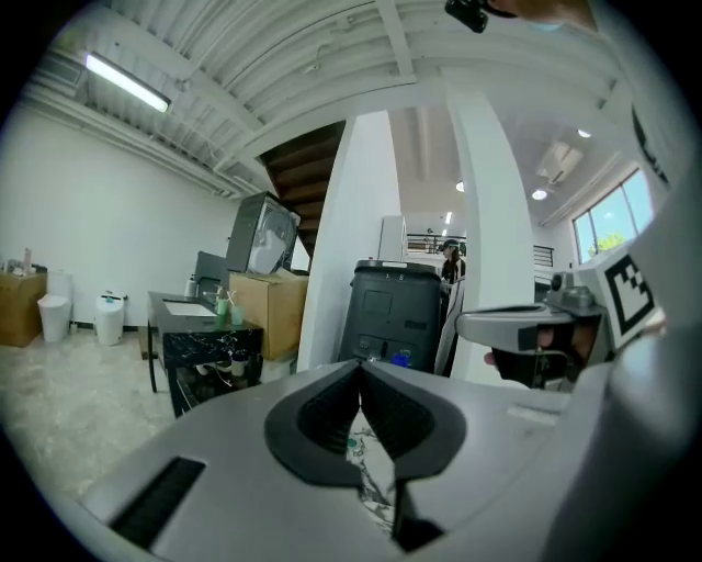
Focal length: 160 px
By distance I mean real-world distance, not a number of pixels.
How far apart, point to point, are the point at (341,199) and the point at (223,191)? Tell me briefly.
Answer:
That's roughly 2801mm.
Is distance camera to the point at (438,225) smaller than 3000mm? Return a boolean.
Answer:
false
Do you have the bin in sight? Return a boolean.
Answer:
true
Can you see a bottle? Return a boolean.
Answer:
true
